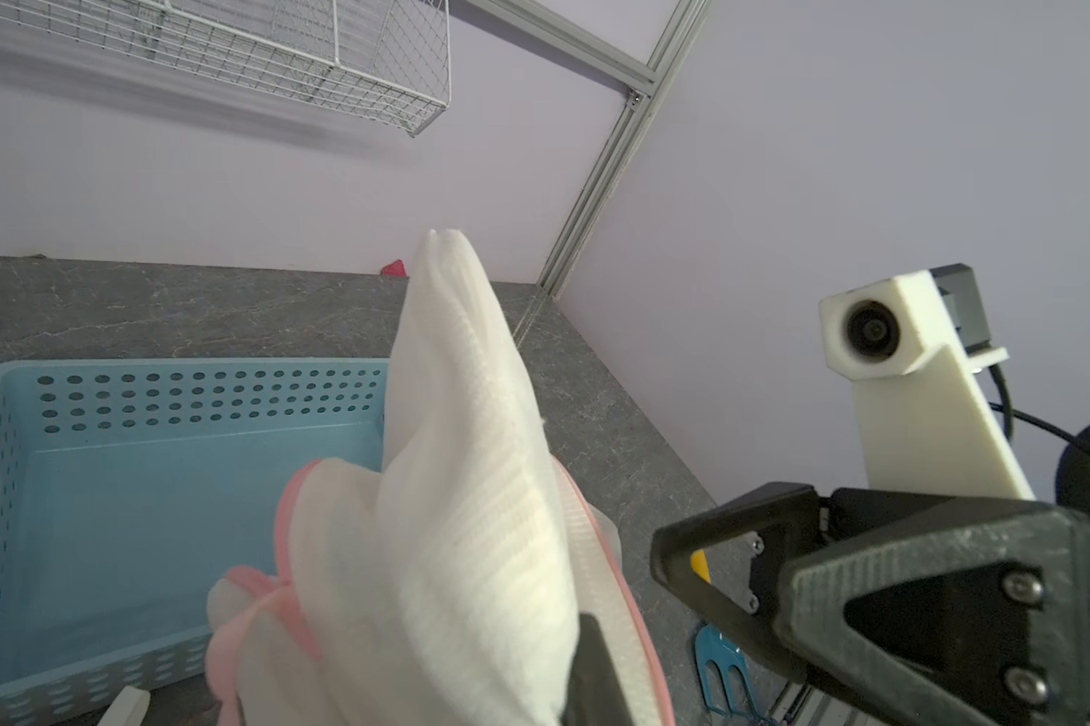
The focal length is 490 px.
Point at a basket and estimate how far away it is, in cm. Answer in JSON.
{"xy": [126, 467], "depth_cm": 39.1}
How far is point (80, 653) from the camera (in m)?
0.305
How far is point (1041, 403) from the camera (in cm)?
50.8
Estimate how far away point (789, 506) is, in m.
0.179
